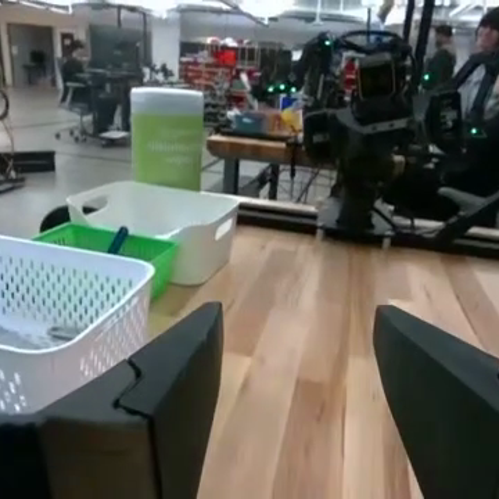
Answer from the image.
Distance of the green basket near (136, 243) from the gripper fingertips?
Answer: 41.0 centimeters
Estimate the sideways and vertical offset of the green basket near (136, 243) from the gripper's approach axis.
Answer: 14.8 centimeters left, 10.2 centimeters down
